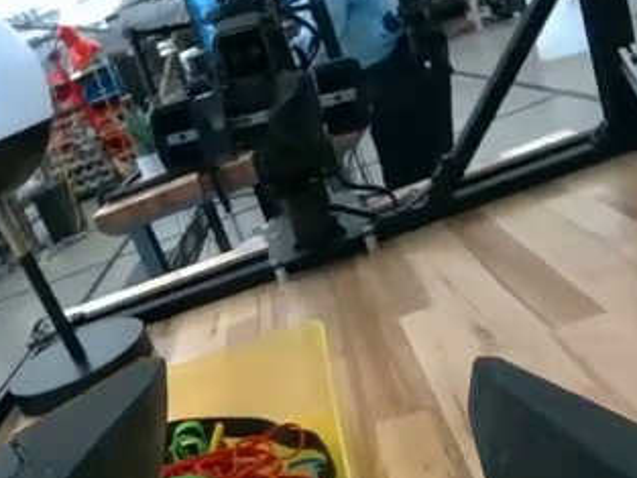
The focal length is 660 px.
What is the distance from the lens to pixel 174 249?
219.7 cm

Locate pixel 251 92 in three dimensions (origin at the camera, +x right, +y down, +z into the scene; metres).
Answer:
(-0.060, -0.129, 0.588)

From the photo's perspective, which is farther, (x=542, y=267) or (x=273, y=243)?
(x=273, y=243)

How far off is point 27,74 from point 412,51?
0.357 m

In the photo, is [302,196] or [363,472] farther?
[302,196]

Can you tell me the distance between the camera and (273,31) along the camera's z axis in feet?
1.912

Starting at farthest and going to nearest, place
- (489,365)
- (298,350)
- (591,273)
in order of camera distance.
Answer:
1. (591,273)
2. (298,350)
3. (489,365)

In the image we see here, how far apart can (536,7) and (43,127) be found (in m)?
0.500

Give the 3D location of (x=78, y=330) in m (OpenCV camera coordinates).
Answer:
(-0.278, 0.106, 0.740)

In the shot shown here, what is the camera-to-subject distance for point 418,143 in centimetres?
71.7

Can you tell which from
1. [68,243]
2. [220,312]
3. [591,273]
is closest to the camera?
[591,273]

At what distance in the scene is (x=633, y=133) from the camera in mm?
730

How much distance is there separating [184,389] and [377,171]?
385 millimetres

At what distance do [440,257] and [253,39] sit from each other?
10.60 inches

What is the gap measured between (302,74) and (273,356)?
24.5 centimetres

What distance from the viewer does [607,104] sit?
734 mm

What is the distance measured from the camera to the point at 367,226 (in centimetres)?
74.5

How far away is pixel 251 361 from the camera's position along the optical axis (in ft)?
1.477

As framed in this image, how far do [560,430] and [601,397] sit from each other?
0.329 meters

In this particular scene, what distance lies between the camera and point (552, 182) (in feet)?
2.451

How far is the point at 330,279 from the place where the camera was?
697mm

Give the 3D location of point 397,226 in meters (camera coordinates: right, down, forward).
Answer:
(0.087, -0.013, 0.748)

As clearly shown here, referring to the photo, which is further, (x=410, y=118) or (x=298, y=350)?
(x=410, y=118)
